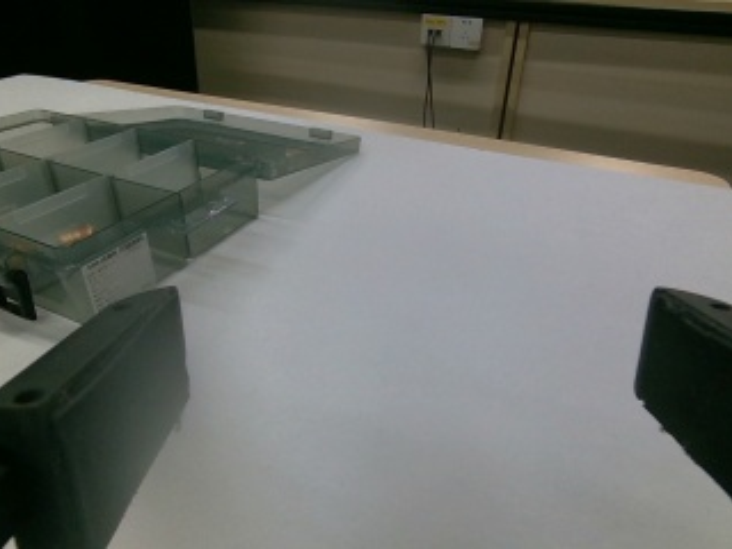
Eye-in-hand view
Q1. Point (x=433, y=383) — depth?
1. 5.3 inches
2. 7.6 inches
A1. 2

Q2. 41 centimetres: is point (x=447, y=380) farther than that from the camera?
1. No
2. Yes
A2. 1

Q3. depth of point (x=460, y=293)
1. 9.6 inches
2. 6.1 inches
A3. 1

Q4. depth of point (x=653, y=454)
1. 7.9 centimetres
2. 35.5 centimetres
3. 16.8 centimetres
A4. 3

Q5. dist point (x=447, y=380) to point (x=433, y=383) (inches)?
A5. 0.2 inches

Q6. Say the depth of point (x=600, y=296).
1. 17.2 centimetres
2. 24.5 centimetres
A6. 2

